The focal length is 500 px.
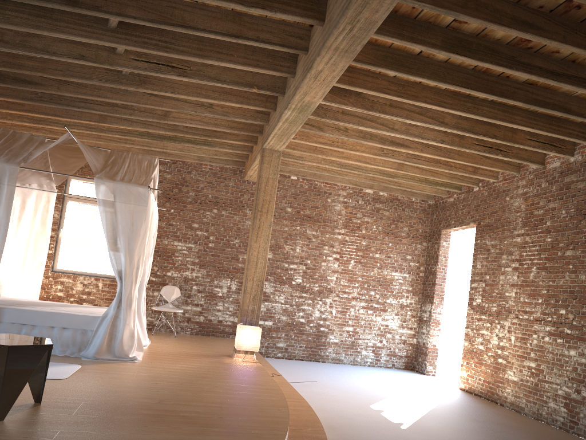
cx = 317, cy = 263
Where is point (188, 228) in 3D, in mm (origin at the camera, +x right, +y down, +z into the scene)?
(-2501, -682, 9731)

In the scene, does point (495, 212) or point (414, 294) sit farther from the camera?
point (414, 294)

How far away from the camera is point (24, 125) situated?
27.8ft

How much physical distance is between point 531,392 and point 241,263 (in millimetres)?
5652

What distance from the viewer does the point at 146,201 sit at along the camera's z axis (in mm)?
6186

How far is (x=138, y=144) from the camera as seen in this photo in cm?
892

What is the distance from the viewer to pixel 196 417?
3.92 metres

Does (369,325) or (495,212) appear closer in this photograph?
(495,212)

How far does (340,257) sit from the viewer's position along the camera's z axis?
1051 cm

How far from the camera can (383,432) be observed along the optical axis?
5.34 m

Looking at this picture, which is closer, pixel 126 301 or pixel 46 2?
pixel 46 2

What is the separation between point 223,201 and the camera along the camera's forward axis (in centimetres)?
992

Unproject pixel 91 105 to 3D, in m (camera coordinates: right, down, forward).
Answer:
(-3.20, -2.23, 7.10)

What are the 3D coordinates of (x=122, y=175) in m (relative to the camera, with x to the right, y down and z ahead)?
(-2.45, -1.11, 6.32)

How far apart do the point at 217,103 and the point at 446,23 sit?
3110 mm

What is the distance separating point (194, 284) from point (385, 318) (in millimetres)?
4025

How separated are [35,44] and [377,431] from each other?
5481mm

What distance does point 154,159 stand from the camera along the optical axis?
275 inches

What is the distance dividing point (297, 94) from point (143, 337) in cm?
421

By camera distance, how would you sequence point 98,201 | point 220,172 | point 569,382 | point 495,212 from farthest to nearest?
1. point 220,172
2. point 495,212
3. point 569,382
4. point 98,201

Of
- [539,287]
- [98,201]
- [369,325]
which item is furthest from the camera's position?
[369,325]

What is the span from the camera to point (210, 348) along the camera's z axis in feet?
26.4

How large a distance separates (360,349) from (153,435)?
7.53m
